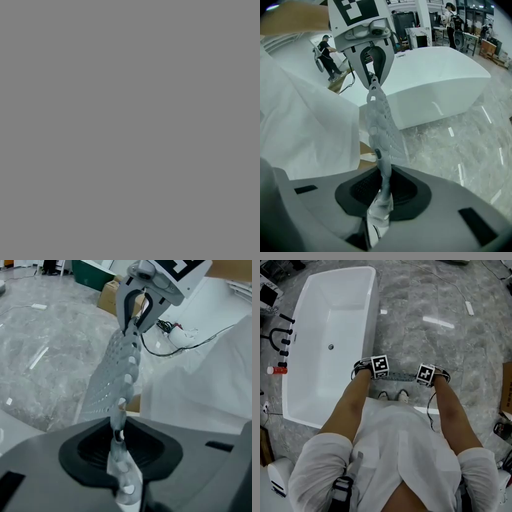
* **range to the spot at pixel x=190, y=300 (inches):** 74.1
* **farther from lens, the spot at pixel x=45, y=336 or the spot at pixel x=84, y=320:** spot at pixel x=84, y=320
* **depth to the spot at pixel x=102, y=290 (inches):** 42.9
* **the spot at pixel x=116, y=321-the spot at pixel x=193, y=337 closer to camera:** spot at pixel x=116, y=321
